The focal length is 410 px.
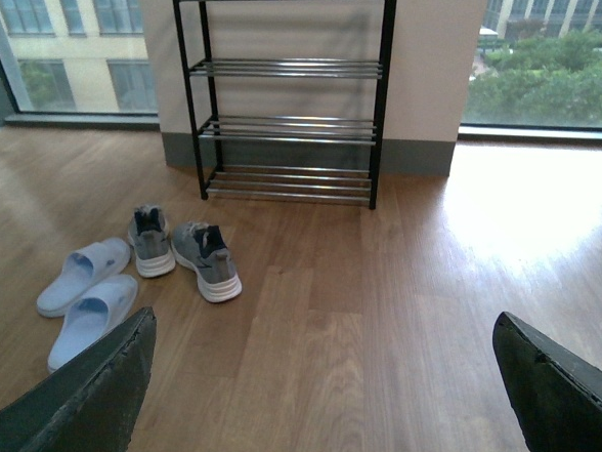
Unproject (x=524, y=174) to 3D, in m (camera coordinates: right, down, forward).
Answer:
(0.745, -0.170, 1.368)

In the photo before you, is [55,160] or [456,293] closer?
[456,293]

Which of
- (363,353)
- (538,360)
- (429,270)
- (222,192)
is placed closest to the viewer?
(538,360)

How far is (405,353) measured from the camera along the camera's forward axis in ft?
2.394

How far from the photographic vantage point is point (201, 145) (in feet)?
4.451

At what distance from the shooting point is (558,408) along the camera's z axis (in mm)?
78

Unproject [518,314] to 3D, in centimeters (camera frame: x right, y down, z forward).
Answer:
(43.0, 17.4, 80.9)

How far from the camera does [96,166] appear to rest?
1385 millimetres

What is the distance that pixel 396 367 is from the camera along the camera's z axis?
0.702m

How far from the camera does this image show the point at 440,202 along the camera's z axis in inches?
47.31

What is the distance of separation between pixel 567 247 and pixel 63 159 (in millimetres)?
1588

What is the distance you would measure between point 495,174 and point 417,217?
432 mm

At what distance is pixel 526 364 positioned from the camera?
0.282 feet

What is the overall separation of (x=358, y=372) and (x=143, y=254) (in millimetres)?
512

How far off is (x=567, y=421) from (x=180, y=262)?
0.893m

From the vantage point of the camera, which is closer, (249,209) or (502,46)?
(249,209)

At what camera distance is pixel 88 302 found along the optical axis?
0.784 meters

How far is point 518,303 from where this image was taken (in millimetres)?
835

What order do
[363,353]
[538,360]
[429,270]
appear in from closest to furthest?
[538,360] → [363,353] → [429,270]

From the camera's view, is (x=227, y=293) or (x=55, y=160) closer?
(x=227, y=293)

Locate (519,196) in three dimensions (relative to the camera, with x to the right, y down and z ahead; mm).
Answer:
(662, -90, 1244)

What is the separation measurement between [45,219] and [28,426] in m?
1.218

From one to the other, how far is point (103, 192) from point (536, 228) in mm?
1241
